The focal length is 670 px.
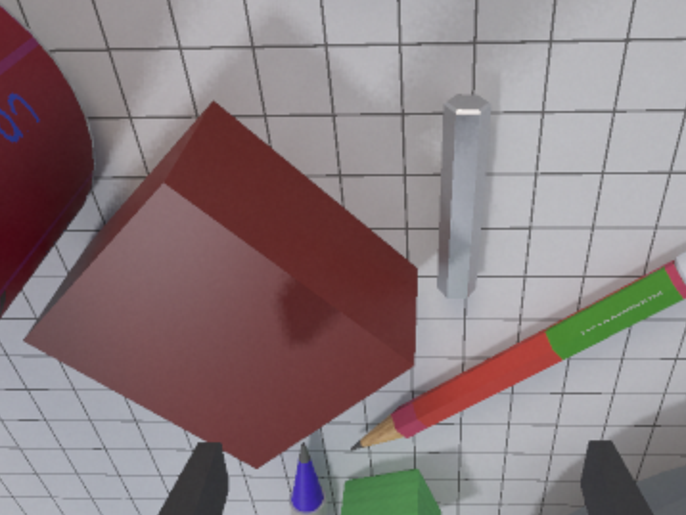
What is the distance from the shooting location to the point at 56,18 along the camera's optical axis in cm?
13.6

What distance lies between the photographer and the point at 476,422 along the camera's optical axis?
0.20 meters

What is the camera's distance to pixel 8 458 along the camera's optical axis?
0.753 feet

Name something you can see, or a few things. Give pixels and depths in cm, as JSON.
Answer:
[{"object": "pencil", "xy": [562, 339], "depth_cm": 16.0}, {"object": "block", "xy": [234, 297], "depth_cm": 13.0}]

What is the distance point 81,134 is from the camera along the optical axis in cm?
14.1

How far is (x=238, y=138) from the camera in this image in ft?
0.46

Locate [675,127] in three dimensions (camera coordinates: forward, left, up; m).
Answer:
(0.133, -0.068, 0.027)

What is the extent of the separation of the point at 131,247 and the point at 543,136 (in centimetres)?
8.4

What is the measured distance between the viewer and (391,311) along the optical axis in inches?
5.61

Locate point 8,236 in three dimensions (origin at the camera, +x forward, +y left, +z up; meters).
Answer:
(0.117, 0.055, 0.003)

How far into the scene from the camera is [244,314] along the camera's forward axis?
0.435 feet

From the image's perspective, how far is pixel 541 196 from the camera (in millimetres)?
146
